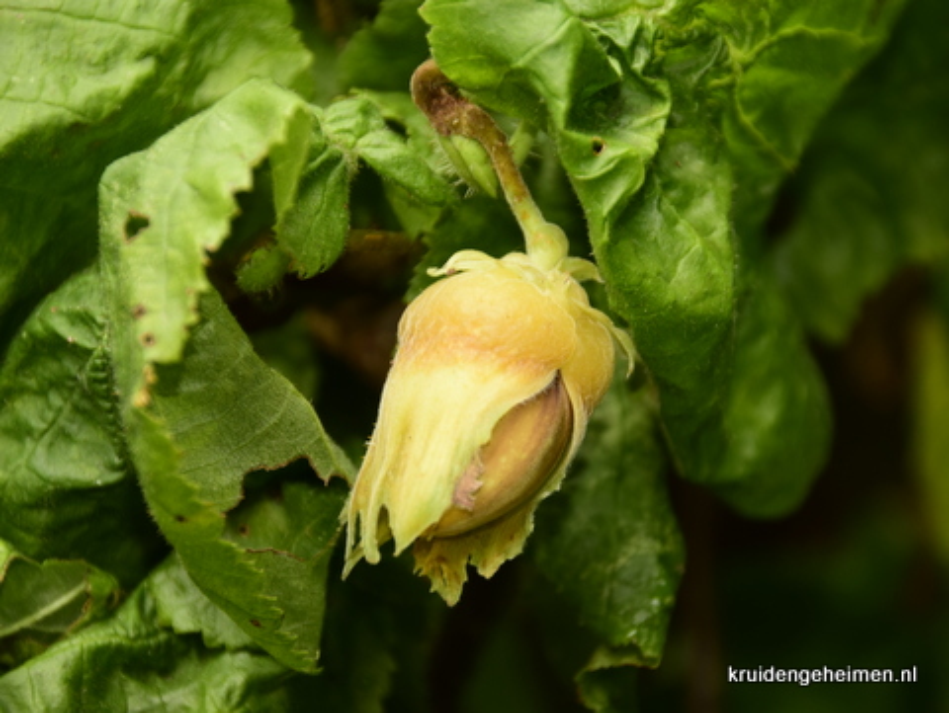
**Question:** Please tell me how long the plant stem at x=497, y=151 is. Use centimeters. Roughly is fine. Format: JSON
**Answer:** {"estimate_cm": 2}

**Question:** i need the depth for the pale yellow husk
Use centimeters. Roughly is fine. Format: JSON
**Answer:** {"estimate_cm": 15}

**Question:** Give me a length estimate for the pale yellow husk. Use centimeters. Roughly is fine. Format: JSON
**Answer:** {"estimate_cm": 3}

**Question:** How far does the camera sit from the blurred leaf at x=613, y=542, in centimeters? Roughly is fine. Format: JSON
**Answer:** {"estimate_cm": 18}

